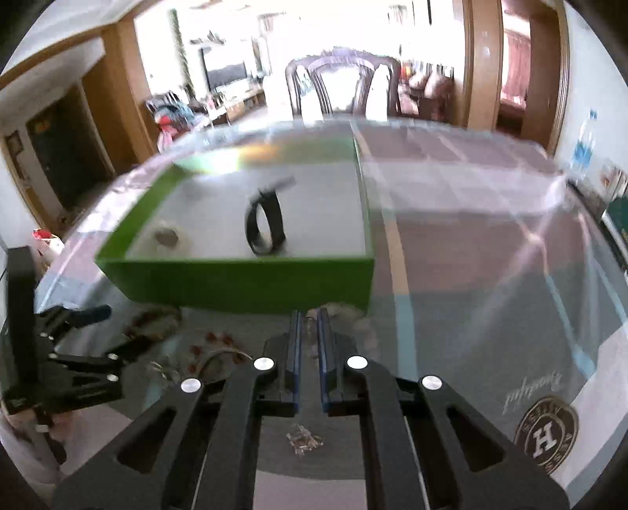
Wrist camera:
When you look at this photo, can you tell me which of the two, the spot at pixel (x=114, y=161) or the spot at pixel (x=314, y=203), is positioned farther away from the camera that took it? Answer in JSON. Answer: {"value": "spot at pixel (x=114, y=161)"}
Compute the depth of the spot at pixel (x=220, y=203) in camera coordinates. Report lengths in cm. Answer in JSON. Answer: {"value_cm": 33.4}
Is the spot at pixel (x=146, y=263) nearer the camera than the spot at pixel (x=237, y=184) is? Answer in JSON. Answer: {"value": true}
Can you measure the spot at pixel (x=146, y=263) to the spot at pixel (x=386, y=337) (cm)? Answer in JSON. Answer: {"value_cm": 20.4}
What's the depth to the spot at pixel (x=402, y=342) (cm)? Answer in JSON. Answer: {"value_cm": 17.4}
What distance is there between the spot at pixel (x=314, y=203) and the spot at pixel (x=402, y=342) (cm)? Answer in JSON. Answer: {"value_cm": 20.0}
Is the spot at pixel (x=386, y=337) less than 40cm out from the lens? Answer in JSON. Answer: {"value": true}
